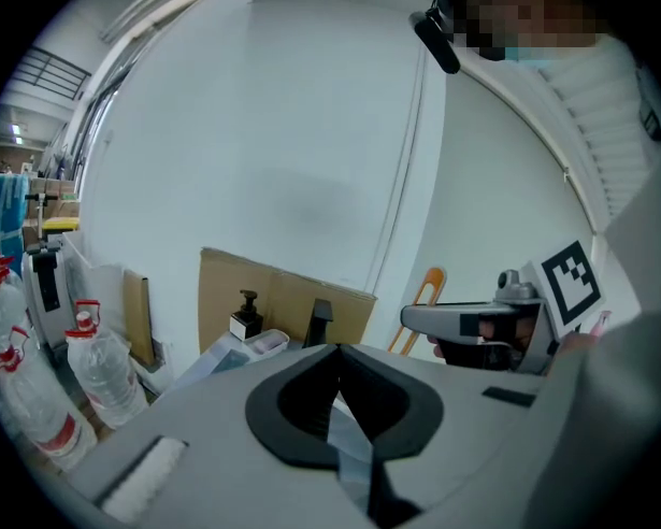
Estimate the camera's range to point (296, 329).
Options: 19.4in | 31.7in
19.4in
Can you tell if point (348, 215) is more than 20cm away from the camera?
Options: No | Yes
Yes
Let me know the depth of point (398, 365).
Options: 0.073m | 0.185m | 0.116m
0.073m
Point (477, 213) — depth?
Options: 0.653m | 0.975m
0.653m
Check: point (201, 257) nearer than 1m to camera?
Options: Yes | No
Yes
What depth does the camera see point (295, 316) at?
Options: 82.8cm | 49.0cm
49.0cm
